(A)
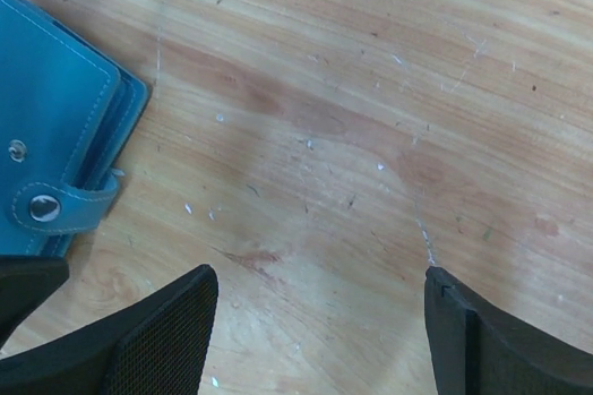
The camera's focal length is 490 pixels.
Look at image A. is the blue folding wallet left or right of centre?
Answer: Left
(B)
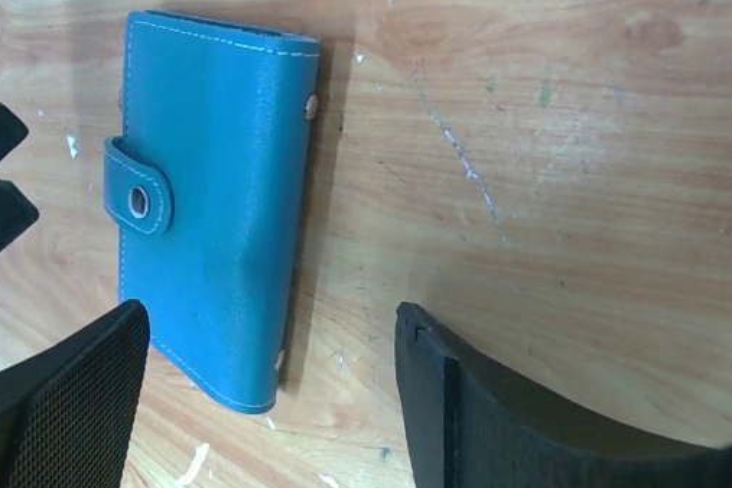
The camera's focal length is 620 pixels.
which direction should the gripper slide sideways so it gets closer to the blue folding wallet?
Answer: Left
